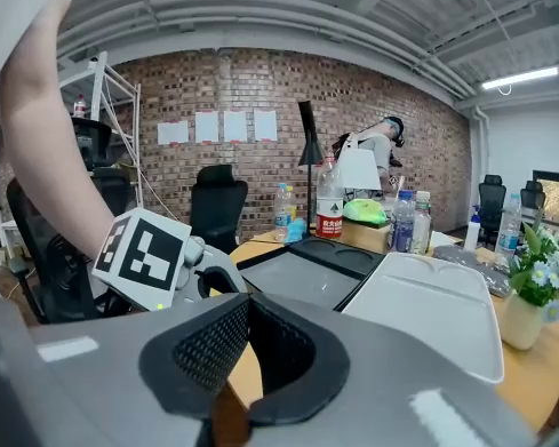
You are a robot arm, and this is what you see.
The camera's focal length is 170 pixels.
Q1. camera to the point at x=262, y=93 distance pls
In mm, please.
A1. 1358 millimeters.

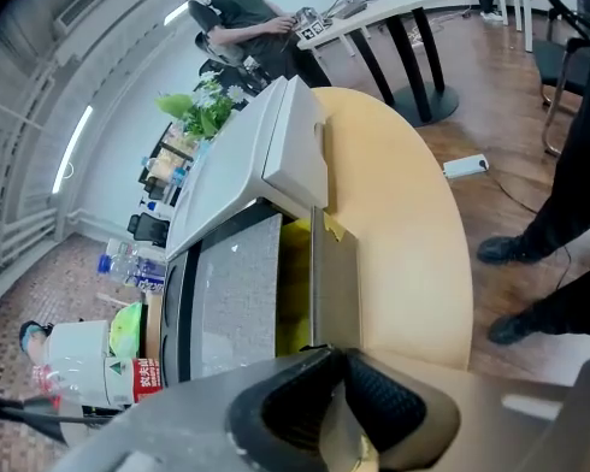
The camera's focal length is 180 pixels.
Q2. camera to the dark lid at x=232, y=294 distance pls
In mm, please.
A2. 124 millimeters.

